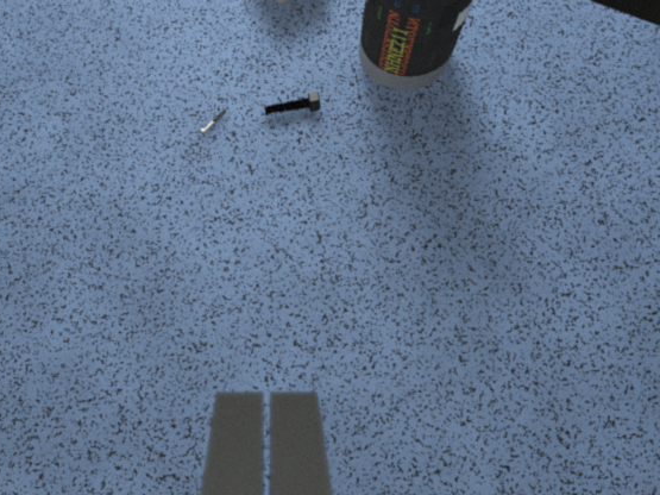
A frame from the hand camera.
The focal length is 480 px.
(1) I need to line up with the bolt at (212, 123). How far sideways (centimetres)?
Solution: For the bolt at (212, 123): 4.1 centimetres left.
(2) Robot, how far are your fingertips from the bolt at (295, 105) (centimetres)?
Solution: Estimated at 31.7 centimetres.
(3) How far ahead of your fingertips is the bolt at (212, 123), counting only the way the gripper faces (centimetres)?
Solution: Around 31.6 centimetres to go.
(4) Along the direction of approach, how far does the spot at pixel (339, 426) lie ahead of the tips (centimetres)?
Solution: Around 17.4 centimetres forward.
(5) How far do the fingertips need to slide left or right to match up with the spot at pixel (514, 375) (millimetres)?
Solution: Approximately 153 millimetres right.
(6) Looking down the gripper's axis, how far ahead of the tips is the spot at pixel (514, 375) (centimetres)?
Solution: Estimated 18.7 centimetres.
